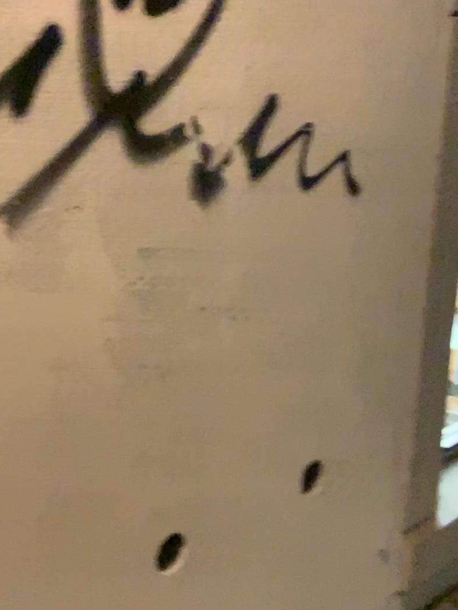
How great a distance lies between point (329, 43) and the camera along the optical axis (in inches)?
64.3

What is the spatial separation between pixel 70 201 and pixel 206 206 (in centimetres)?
28

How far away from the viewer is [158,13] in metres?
1.32

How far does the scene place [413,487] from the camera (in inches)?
87.9

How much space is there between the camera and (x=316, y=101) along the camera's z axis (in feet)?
5.37

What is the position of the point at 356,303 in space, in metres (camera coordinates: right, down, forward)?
(0.25, 0.00, 1.88)

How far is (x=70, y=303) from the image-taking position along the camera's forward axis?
130 centimetres

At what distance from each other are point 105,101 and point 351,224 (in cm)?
68

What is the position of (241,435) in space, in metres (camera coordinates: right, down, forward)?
(0.02, 0.23, 1.68)

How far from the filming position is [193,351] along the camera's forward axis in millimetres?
1525

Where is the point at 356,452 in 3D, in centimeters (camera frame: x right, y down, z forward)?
(27, 31, 201)

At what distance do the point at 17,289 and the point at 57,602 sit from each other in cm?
50

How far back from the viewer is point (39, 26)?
3.82ft

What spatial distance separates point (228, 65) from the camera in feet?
4.75

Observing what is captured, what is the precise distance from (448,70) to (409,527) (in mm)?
1044

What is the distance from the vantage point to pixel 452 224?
2106 millimetres

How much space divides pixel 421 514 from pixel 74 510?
1130 mm
